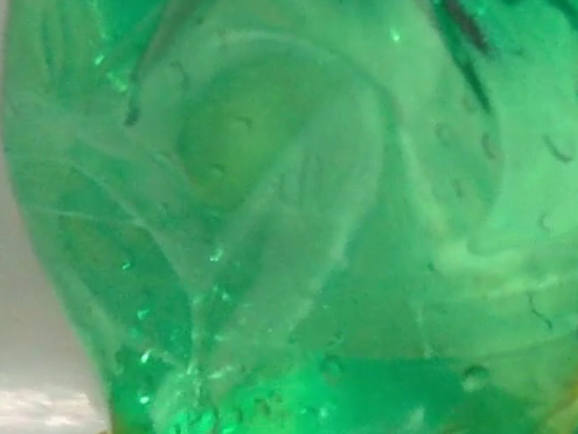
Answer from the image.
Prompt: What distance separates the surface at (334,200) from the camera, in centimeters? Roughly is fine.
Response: 6 centimeters

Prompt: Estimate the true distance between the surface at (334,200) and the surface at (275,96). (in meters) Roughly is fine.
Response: 0.01 meters

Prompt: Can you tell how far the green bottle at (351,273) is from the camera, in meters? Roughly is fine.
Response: 0.06 meters

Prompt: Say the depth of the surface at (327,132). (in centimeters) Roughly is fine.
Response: 6 centimeters

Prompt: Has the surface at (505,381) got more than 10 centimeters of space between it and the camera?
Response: No

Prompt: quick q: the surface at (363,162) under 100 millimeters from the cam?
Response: Yes

